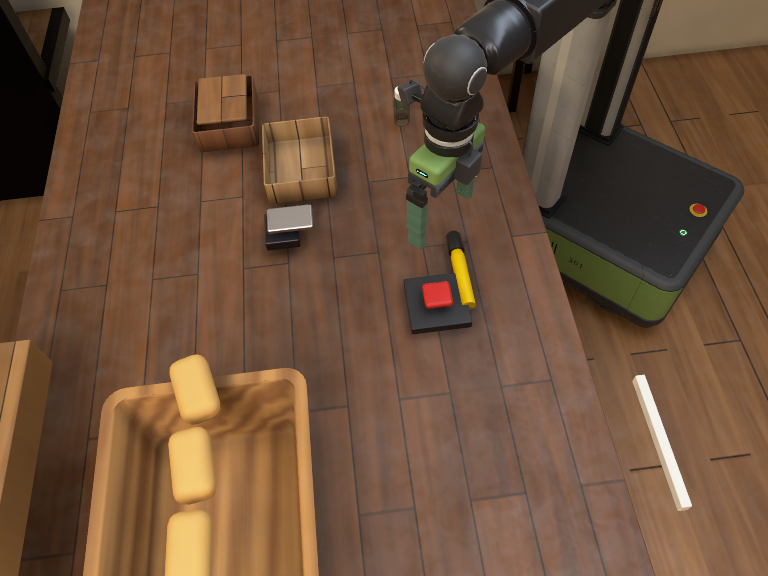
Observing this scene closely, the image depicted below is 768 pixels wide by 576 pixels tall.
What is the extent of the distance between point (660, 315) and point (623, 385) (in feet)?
0.73

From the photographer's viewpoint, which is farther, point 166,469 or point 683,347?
point 683,347

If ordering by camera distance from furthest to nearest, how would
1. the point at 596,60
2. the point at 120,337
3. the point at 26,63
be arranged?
the point at 26,63, the point at 596,60, the point at 120,337

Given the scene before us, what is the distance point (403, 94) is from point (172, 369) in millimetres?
463

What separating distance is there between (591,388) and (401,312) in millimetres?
325

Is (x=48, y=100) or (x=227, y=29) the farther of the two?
(x=48, y=100)

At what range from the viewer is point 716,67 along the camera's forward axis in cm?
262.5

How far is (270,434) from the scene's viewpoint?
101.6 cm

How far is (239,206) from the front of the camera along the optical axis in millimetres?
1272

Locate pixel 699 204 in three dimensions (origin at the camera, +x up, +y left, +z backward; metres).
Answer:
(0.236, -0.892, -1.914)

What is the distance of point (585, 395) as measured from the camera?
3.418 ft

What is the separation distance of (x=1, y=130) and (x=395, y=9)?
4.469ft

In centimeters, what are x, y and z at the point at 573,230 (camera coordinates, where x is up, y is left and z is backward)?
(16.1, -53.1, -189.4)

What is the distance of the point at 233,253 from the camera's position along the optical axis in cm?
121.3

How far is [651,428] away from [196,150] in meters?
0.98

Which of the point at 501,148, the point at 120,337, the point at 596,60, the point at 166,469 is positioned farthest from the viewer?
the point at 596,60

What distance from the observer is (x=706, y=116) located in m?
2.49

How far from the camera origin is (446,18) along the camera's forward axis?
1550mm

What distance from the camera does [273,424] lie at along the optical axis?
3.300ft

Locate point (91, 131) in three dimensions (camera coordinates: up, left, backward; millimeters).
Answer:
(323, 603, -1395)

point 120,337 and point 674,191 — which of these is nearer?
point 120,337

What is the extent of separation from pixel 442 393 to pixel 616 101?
1.27 metres

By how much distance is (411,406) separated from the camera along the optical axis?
41.06 inches
